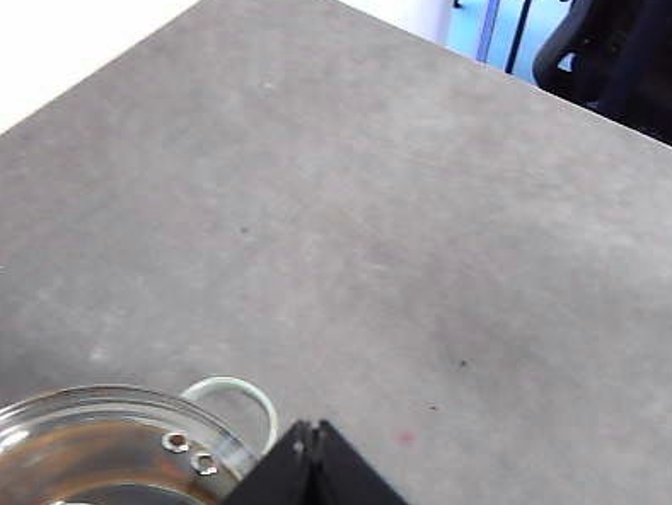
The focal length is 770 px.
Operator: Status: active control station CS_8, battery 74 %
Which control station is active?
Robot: Control station CS_8
Operator: What's the depth of the office chair at pixel (x=657, y=0) in this frame? In cm, please.
Robot: 129.2
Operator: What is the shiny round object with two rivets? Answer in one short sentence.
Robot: It is a metal pot or pan with a loop handle.
Operator: What's the length of the vector from the spot at pixel (x=220, y=113) to the office chair at pixel (x=657, y=0)? In cm, please.
Robot: 81.4
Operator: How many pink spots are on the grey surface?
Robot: Just one
Operator: What margin of depth does the spot at pixel (x=258, y=123) have over the spot at pixel (x=642, y=354)? In cm, please.
Robot: 16.9
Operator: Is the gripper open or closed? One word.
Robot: Closed
